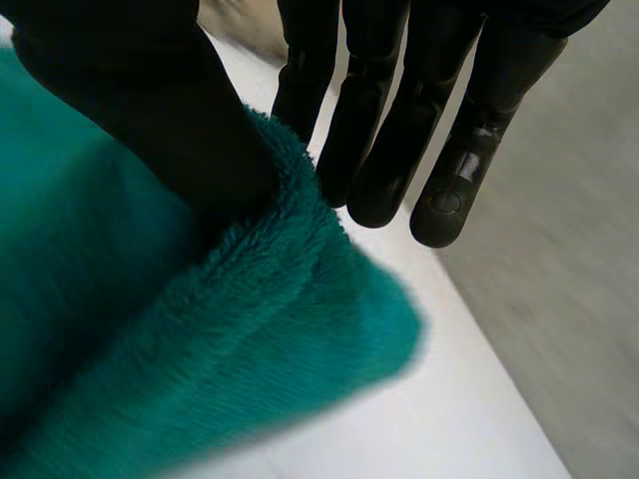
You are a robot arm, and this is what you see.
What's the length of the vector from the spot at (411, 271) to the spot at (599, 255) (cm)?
About 27.4 cm
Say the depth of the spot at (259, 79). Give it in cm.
About 53.3 cm
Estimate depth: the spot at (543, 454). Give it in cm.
About 53.4 cm
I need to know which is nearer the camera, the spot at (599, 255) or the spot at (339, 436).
The spot at (339, 436)
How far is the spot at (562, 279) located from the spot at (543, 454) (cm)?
About 24.6 cm
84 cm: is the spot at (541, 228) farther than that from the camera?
No
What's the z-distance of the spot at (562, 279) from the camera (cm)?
About 58.5 cm
